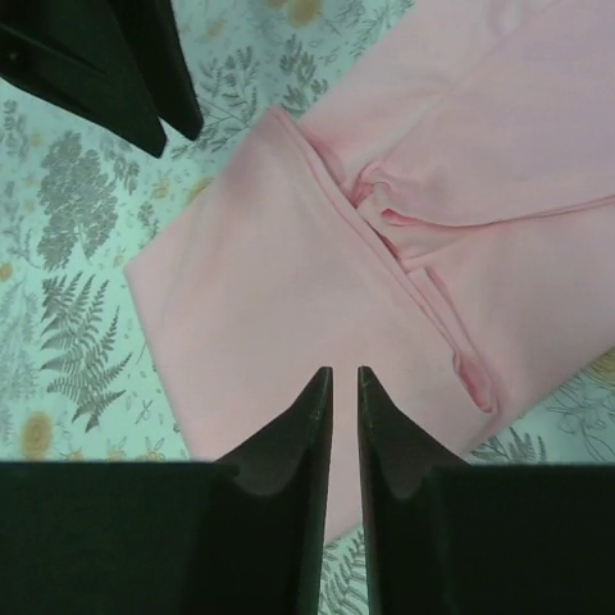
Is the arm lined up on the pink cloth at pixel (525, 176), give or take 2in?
No
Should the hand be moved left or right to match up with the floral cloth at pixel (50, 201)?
Left
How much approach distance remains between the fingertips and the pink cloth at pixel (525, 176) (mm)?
146mm
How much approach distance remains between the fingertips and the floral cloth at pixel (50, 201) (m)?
0.300m
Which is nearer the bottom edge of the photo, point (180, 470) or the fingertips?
Point (180, 470)
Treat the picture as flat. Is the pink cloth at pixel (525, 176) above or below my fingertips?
Above
